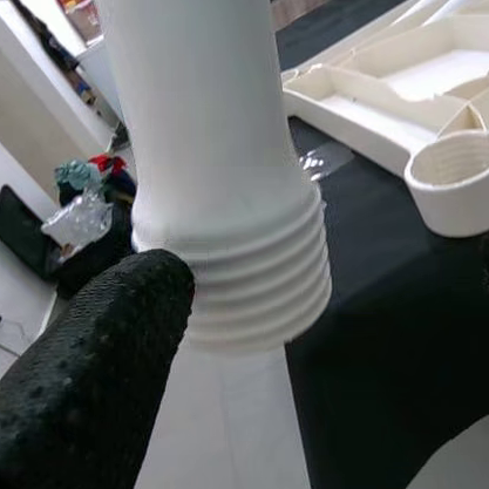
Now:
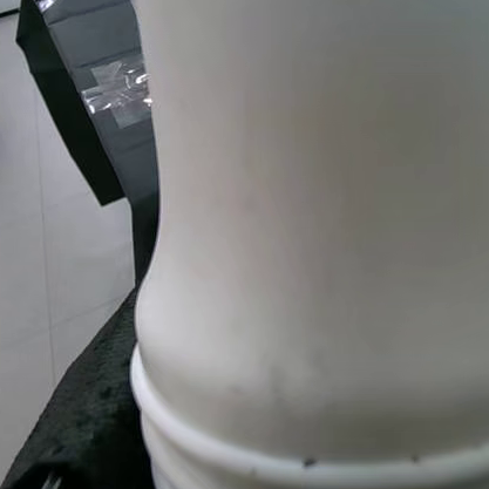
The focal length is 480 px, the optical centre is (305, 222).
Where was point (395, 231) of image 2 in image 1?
out of view
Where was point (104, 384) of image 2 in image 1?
on the gripper
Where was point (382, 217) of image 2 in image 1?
out of view
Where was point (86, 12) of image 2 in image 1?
hidden
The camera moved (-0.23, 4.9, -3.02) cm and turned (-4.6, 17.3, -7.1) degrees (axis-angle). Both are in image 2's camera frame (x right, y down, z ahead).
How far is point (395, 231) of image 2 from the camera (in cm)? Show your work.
Same point in image 1: out of view, so can't triangulate
Depth by eye: about 6.4 cm
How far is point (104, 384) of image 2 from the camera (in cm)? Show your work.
Same point in image 1: it moves with the camera, so can't triangulate
Depth by eye: about 6.3 cm
